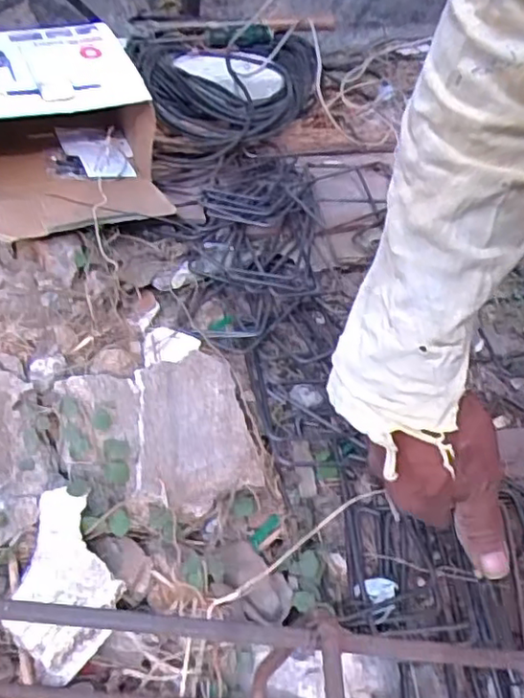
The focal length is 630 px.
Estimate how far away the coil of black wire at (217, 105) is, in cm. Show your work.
Edges: (138, 71), (315, 56)
Actual size ≈ 27.7 cm
Size in the image = sqrt((315 - 138)^2 + (71 - 56)^2) = 178 px
Depth = focal length * actual size / size in the image = 630 * 27.7 / 178 = 98.0 cm
